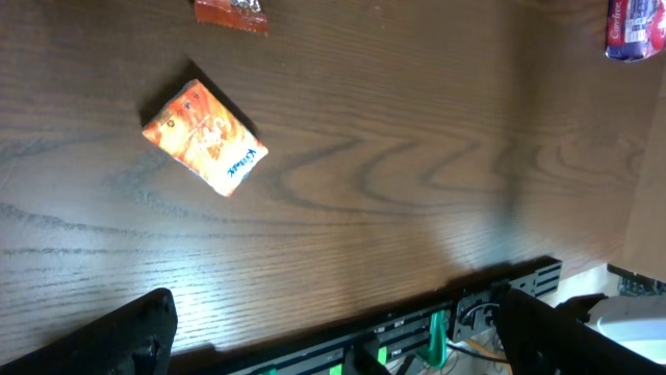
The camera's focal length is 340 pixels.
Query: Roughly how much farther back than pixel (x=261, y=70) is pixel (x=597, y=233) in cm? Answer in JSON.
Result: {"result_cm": 45.0}
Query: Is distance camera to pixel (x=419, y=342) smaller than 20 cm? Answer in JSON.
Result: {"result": false}
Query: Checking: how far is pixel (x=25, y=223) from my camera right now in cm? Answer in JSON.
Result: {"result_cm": 22.0}
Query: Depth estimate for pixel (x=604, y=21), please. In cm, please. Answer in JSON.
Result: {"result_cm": 56.3}
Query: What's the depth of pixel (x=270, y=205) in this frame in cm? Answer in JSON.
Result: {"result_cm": 31.0}
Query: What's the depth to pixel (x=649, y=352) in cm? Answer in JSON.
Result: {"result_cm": 31.6}
